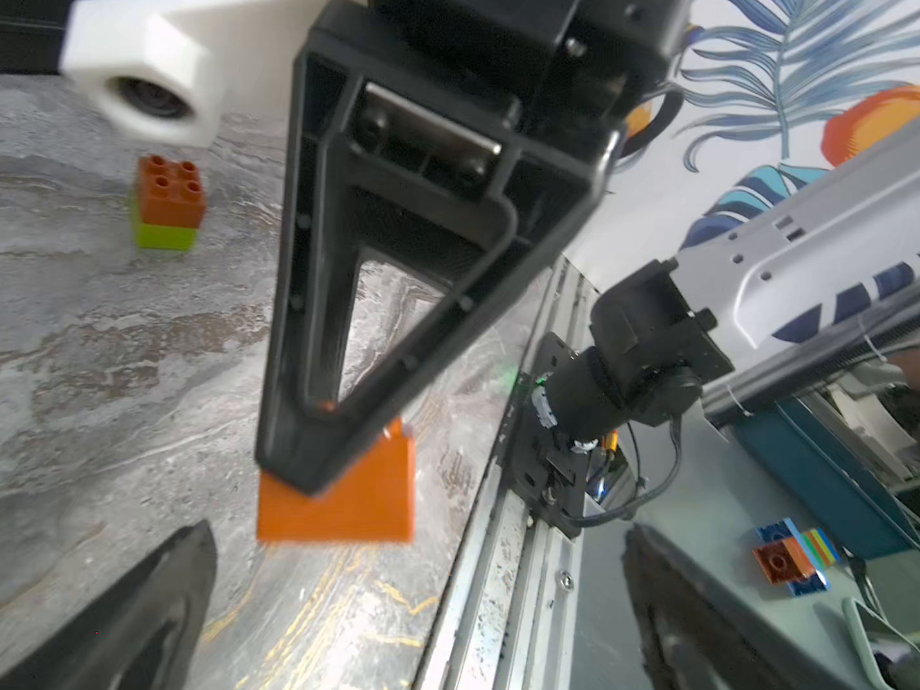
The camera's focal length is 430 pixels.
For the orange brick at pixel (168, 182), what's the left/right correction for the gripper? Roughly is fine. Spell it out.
Left: one hundred thirty-nine millimetres

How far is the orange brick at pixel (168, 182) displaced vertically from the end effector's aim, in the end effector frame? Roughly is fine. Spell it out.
Up: thirty-seven millimetres

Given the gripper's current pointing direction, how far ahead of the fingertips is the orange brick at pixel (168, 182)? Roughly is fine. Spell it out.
One hundred eighty-three millimetres

